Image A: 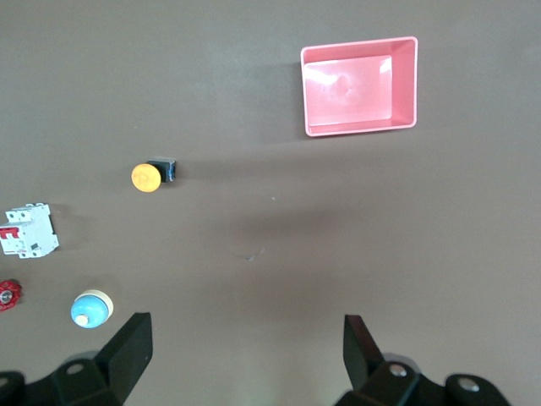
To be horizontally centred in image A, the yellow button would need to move right.
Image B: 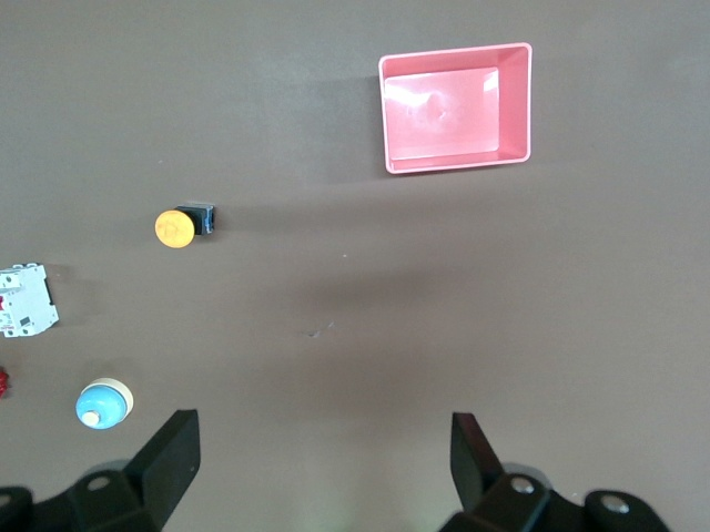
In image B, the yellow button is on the left.
